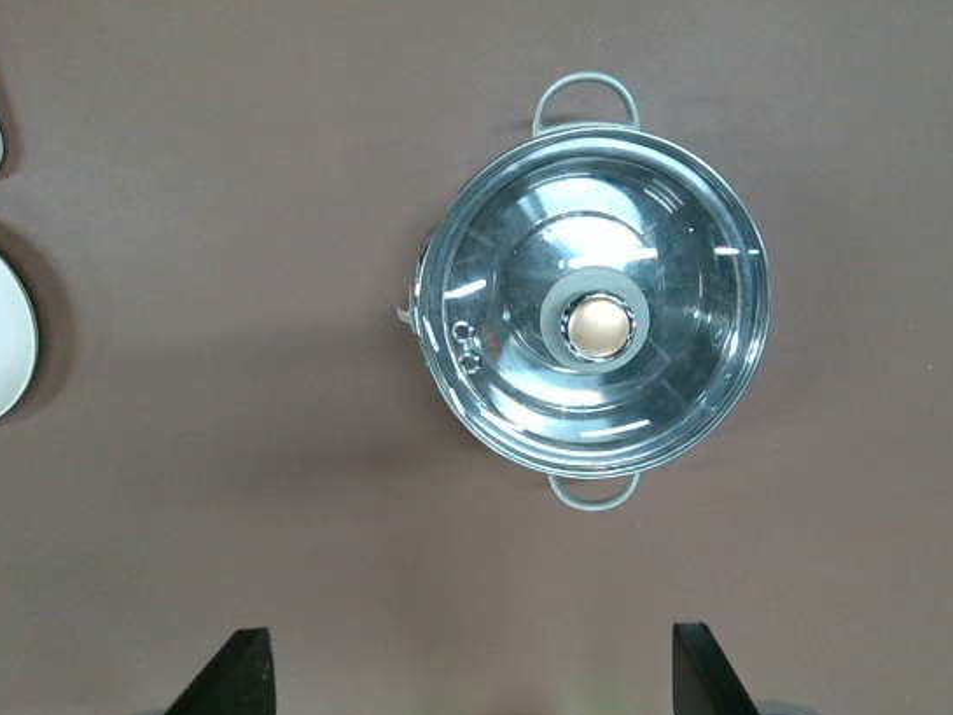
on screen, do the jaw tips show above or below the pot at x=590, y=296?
below
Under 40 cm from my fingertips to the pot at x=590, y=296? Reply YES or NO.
YES
